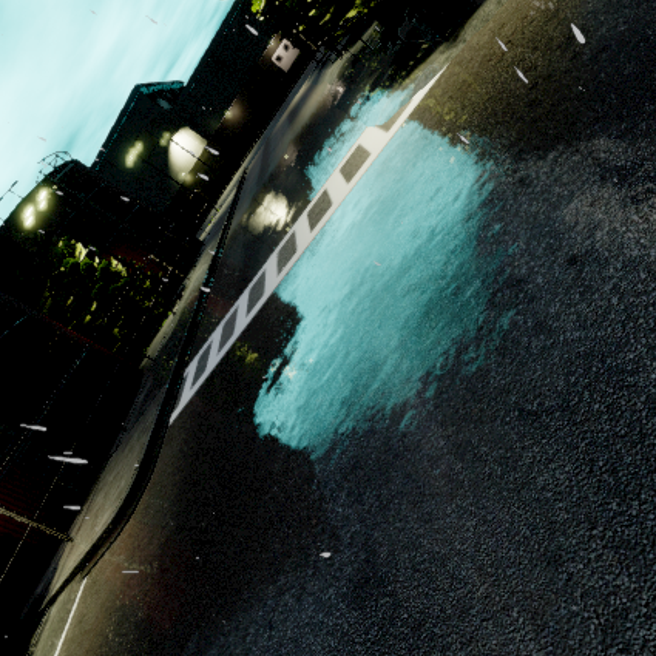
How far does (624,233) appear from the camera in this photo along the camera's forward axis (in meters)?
3.75

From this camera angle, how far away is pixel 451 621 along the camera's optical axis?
3187mm

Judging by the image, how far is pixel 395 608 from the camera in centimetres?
359

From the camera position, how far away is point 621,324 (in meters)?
3.35

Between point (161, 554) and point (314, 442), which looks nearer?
point (314, 442)

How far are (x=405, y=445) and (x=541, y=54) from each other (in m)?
5.47

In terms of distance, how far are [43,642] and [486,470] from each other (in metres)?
12.7

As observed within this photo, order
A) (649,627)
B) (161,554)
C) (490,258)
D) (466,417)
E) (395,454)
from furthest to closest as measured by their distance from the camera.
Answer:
(161,554), (490,258), (395,454), (466,417), (649,627)

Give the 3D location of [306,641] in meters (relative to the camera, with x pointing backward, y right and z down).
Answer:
(-4.16, -0.19, 2.58)

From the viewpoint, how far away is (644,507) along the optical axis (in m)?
2.66

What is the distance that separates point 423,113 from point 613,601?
8811 millimetres

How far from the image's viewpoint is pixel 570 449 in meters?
3.16

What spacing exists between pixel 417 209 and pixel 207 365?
8.29m

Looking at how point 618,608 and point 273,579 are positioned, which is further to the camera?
point 273,579

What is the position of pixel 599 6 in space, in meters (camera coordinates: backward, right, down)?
(-5.95, 3.17, -3.79)

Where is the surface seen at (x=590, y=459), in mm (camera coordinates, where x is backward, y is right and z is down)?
(-3026, 1517, 755)

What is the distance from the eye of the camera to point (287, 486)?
587 centimetres

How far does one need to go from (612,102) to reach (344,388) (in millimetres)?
3944

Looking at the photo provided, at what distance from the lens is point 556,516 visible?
3.00 m

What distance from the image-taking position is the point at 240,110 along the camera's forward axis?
65262 millimetres

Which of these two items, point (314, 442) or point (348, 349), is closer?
point (314, 442)

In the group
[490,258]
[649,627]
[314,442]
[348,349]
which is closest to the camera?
[649,627]

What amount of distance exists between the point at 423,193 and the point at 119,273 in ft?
92.8
